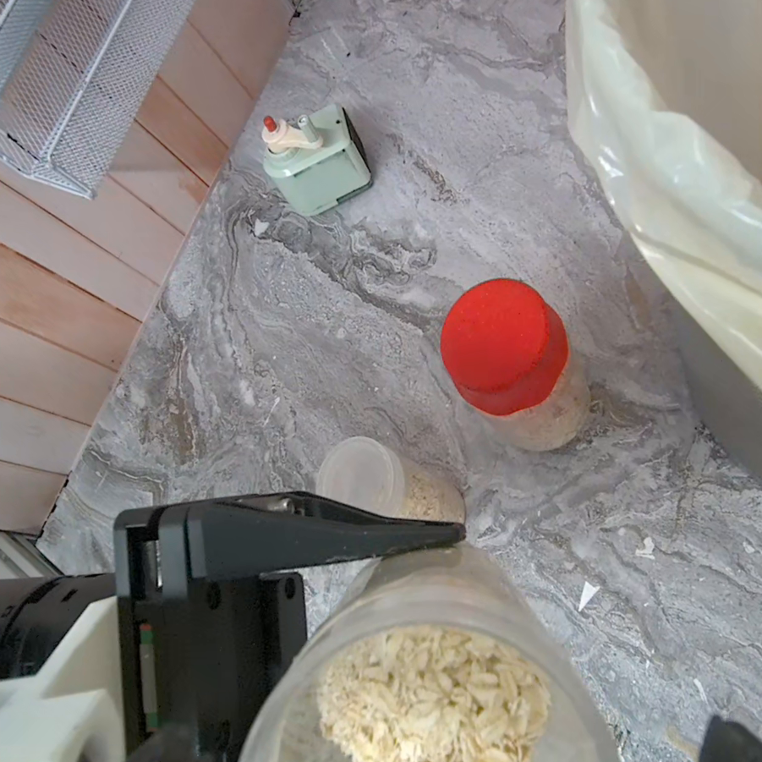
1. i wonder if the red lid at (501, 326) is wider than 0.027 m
Yes.
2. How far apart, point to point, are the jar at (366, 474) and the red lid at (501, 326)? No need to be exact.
Roughly 0.11 m in a straight line.
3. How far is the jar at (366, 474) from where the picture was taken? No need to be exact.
Close to 0.34 m.
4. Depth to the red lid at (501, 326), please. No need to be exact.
I'd say 0.32 m.
